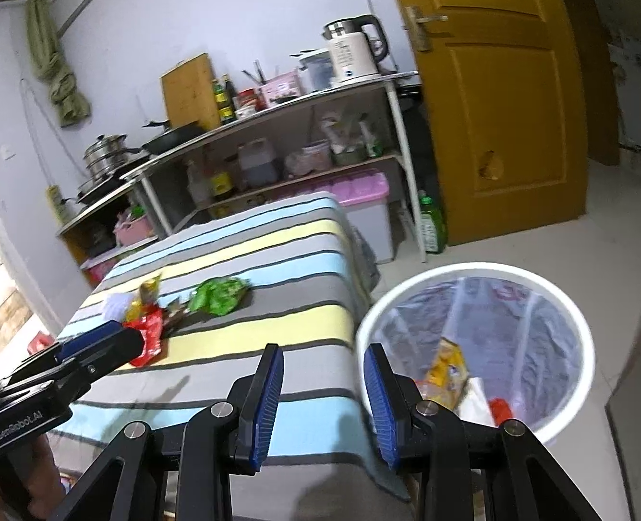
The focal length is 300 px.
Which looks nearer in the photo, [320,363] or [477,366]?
[320,363]

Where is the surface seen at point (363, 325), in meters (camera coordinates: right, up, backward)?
(0.045, -0.068, -0.303)

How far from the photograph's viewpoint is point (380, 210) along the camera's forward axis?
3.554 ft

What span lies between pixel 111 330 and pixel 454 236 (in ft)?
4.038

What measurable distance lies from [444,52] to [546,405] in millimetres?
1073

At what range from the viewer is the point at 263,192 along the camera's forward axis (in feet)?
4.544

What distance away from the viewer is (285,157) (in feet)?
4.405

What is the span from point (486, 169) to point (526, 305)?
36.44 inches

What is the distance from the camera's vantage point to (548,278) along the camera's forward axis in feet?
2.788

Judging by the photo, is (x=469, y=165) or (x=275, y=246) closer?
(x=275, y=246)

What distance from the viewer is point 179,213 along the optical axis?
1277mm

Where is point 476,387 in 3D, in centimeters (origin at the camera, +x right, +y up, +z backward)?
(19.5, -15.6, -30.7)

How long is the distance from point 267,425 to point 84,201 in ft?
5.167

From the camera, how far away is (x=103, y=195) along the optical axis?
1.082m

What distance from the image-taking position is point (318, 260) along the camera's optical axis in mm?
361

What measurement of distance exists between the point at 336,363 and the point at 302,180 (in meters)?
1.217

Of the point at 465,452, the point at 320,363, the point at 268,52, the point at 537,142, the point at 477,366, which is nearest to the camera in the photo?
the point at 465,452

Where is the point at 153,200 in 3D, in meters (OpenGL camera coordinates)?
(-0.697, 0.261, -1.082)

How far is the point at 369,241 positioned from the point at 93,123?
1.812 meters

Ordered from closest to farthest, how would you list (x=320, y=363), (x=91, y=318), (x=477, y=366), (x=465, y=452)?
(x=465, y=452)
(x=320, y=363)
(x=477, y=366)
(x=91, y=318)

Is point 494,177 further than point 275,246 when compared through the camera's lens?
Yes

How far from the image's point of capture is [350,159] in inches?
48.11

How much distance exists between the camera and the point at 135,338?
14.5 centimetres
